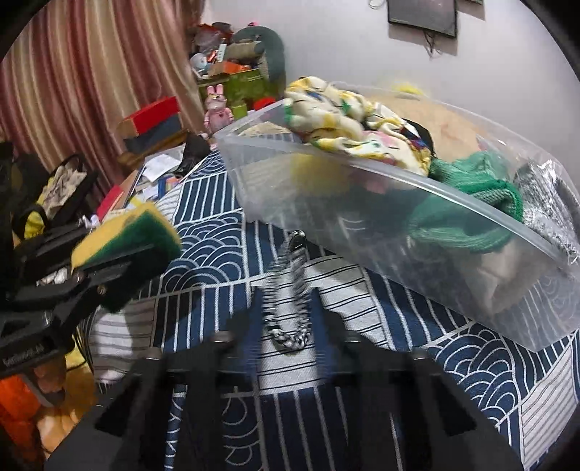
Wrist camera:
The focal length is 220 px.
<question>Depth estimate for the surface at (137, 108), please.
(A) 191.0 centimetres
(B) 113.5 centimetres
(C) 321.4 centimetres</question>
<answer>B</answer>
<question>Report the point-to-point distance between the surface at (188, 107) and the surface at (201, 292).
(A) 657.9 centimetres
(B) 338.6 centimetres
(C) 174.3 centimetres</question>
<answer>C</answer>
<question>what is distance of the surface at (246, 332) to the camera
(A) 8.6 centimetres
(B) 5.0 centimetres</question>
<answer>A</answer>
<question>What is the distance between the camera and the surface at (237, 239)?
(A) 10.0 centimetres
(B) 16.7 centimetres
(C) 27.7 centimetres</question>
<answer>B</answer>
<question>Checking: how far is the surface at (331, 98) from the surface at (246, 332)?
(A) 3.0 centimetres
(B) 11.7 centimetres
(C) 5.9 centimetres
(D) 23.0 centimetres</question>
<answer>B</answer>
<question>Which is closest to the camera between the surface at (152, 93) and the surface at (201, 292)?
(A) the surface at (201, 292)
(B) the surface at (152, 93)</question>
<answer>A</answer>
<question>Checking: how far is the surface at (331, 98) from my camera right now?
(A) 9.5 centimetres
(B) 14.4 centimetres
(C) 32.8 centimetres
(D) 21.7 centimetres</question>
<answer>A</answer>
